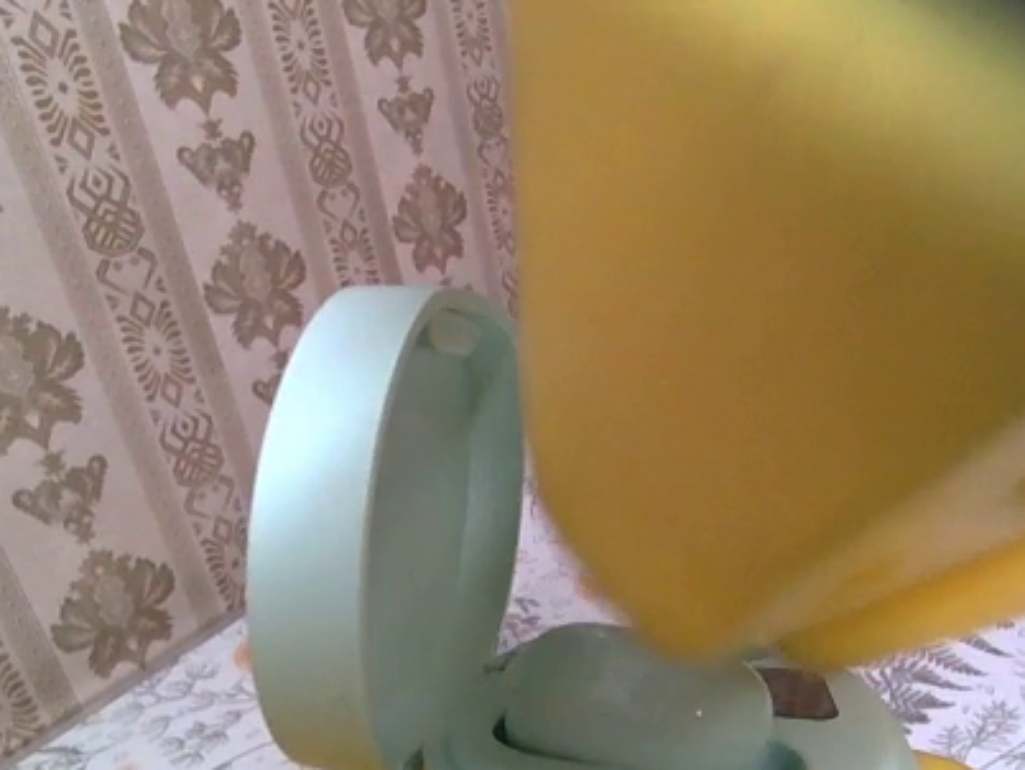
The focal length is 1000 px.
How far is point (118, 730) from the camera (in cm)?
47.6
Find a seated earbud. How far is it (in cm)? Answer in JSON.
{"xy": [592, 697], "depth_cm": 7.2}
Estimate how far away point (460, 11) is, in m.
0.66
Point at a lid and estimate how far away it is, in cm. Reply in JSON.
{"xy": [342, 480], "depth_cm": 6.2}
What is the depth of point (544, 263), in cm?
4.7
